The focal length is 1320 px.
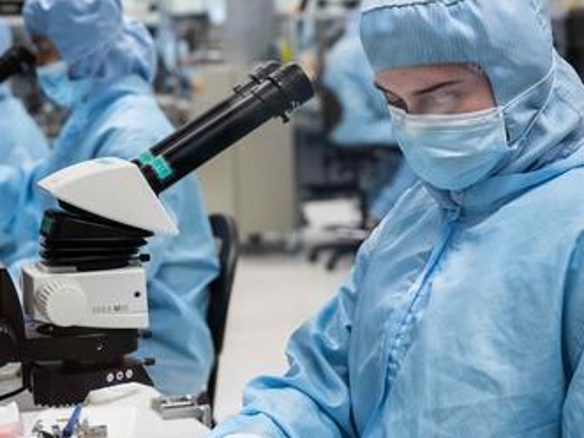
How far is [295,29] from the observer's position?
24.2 feet

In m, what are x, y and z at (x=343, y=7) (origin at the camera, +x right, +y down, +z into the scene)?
(0.33, -1.37, 8.55)

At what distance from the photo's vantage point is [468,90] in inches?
57.1

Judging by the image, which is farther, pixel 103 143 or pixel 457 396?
pixel 103 143

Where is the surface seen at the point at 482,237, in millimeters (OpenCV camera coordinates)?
(211, 21, 1459)

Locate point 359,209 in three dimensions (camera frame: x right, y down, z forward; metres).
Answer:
(0.37, -0.05, 7.33)

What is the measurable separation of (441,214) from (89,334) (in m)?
0.43

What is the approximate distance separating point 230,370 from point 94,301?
3.61 meters

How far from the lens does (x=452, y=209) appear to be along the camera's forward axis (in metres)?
1.52

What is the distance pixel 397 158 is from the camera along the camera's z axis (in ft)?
21.9

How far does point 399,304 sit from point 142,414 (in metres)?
0.62

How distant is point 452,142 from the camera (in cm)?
144

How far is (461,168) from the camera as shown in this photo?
57.2 inches

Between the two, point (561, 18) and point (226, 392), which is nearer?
point (226, 392)

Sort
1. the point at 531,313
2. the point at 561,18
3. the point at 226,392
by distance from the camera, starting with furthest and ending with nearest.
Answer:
the point at 561,18, the point at 226,392, the point at 531,313

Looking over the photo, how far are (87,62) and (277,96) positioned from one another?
1505 mm

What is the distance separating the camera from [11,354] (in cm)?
148

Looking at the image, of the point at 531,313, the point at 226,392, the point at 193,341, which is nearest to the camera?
the point at 531,313

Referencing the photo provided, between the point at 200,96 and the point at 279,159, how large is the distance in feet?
1.84

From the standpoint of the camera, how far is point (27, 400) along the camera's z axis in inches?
80.0

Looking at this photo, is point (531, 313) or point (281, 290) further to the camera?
point (281, 290)

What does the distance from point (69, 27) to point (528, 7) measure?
1.76 m

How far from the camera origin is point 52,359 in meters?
1.47
